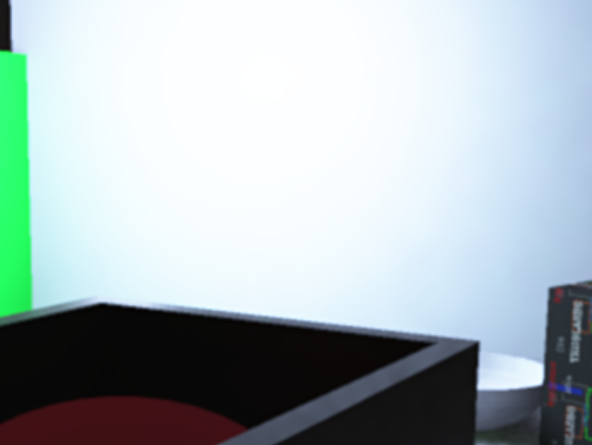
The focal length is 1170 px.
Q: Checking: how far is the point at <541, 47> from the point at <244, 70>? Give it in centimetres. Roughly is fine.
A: 32 centimeters
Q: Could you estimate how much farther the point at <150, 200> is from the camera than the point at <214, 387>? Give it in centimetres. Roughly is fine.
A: 84 centimeters
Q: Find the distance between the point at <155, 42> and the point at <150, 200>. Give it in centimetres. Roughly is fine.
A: 18 centimeters
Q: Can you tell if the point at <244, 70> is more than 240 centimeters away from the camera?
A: no
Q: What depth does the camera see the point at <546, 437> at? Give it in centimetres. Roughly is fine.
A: 93 centimeters
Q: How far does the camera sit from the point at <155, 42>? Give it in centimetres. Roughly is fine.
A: 136 centimeters
